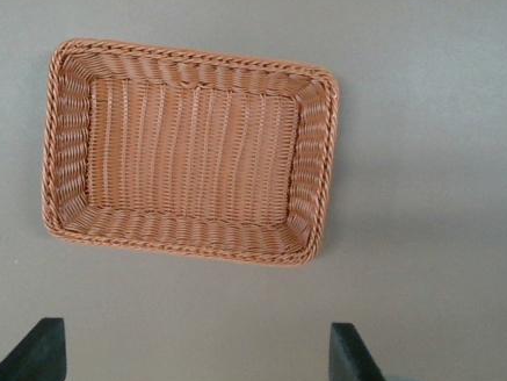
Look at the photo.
> to reach the brown basket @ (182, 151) the gripper should move how much each direction in its frame
Move the gripper 48 mm to the left, 57 mm up and 439 mm forward.
